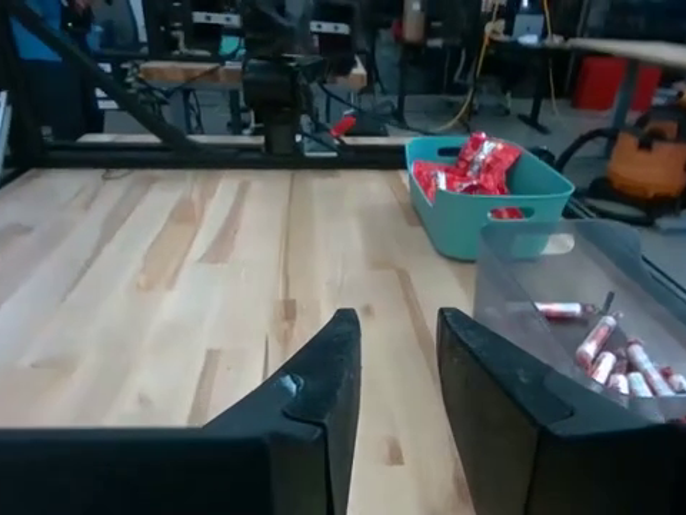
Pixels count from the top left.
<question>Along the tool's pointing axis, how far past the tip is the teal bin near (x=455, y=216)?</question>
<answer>340 mm</answer>
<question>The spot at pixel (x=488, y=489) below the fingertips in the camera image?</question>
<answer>Yes</answer>
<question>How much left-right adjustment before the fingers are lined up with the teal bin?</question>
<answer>Right 77 mm</answer>
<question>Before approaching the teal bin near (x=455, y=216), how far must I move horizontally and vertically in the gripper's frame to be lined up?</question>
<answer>Right 77 mm, then down 67 mm</answer>
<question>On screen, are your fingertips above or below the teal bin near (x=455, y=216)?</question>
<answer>Below</answer>
